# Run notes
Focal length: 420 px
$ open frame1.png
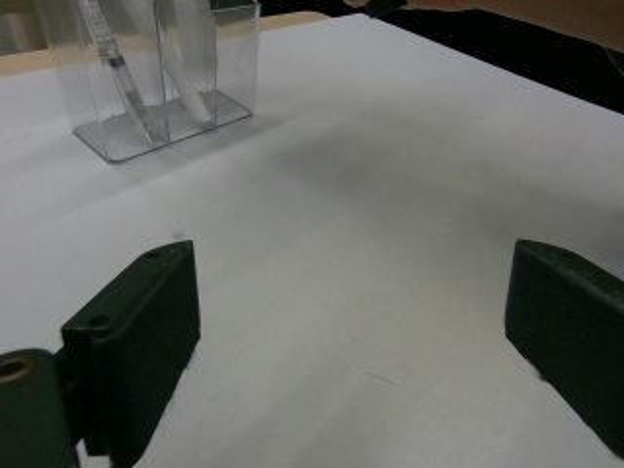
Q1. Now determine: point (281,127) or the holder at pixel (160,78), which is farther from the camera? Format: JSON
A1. {"answer": "point (281,127)"}

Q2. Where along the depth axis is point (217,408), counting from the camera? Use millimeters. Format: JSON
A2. {"answer_mm": 169}

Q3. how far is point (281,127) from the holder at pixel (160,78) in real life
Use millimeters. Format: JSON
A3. {"answer_mm": 105}

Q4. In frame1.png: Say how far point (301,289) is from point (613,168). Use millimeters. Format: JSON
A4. {"answer_mm": 320}

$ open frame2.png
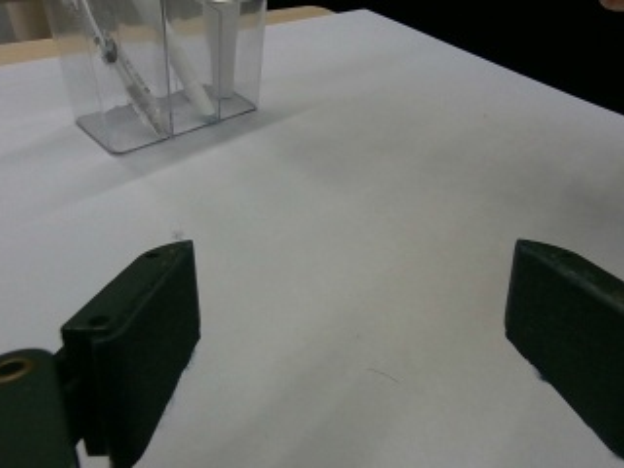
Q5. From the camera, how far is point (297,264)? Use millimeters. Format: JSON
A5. {"answer_mm": 231}

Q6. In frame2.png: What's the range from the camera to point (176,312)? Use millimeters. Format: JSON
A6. {"answer_mm": 84}

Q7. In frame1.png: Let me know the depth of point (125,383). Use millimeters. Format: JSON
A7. {"answer_mm": 64}

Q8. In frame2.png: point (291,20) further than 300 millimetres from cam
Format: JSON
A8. {"answer": true}

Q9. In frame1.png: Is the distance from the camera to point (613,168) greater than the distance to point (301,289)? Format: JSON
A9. {"answer": true}

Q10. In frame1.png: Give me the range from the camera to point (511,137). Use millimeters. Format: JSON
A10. {"answer_mm": 385}

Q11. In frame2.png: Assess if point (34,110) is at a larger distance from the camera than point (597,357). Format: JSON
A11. {"answer": true}

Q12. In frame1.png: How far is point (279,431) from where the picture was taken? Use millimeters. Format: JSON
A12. {"answer_mm": 166}

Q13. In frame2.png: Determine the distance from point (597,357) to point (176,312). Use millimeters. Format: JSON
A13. {"answer_mm": 79}

